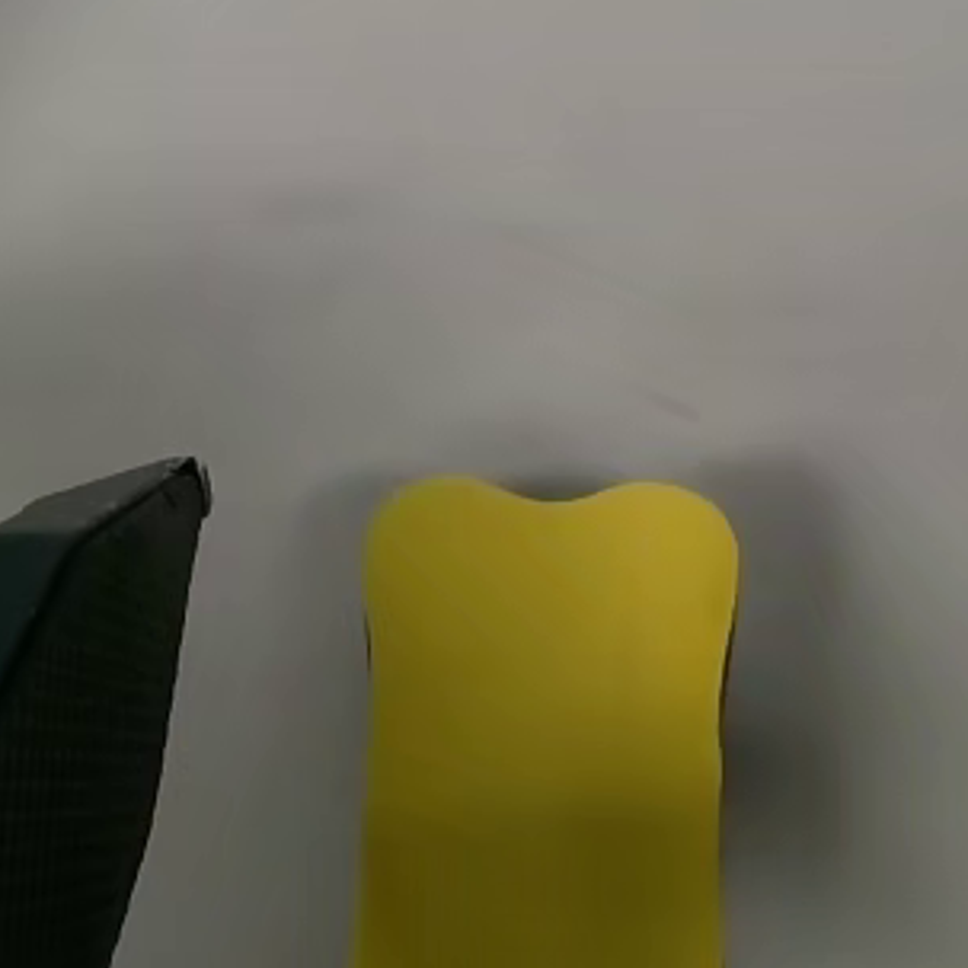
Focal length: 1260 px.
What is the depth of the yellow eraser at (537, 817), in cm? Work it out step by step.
Actual size: about 3.0 cm
Edge pixels: (361, 815), (719, 821)
Apparent size = sqrt((719 - 361)^2 + (821 - 815)^2) = 358 px
Depth = focal length * actual size / apparent size = 1260 * 3.0 / 358 = 10.6 cm
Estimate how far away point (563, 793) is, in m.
0.106
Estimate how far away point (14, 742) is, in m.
0.066
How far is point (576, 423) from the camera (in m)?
0.136
